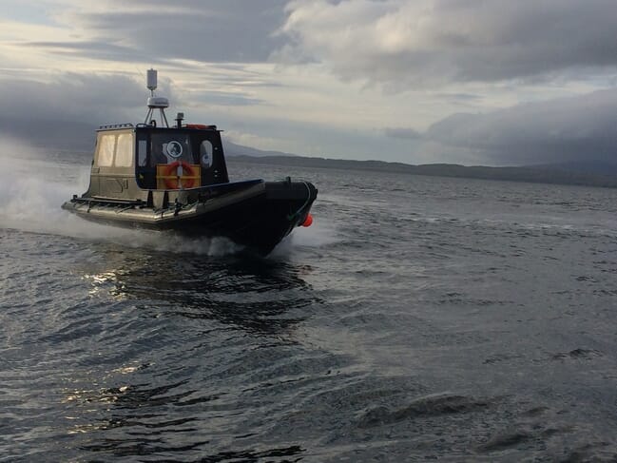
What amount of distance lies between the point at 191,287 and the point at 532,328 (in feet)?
21.2

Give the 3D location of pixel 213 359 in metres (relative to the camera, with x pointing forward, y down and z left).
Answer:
(8.18, 1.65, 1.22)

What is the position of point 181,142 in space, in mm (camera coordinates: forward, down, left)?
(17518, -2462, 3511)

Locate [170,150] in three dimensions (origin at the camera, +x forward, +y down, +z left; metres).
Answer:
(17.41, -2.21, 3.78)

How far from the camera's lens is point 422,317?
440 inches

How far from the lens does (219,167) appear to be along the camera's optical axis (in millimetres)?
17939

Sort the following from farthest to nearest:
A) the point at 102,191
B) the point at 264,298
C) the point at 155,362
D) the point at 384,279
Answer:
the point at 102,191, the point at 384,279, the point at 264,298, the point at 155,362

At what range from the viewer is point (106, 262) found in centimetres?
1504

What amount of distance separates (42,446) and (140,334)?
3.62 meters

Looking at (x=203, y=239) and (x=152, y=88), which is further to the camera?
(x=152, y=88)

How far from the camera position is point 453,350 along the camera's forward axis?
9170mm

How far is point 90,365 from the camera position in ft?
25.3

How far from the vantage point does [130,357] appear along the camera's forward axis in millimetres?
8095

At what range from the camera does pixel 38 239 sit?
713 inches

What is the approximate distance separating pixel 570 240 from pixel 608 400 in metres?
21.1

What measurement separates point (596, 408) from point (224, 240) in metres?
10.4

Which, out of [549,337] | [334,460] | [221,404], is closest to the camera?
[334,460]

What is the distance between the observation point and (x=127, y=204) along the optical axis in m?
17.4

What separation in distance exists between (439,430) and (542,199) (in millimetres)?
75030

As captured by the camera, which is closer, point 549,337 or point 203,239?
point 549,337

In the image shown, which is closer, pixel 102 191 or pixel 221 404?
pixel 221 404

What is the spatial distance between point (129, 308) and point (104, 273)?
3428 mm

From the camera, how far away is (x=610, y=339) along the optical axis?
10.5 m
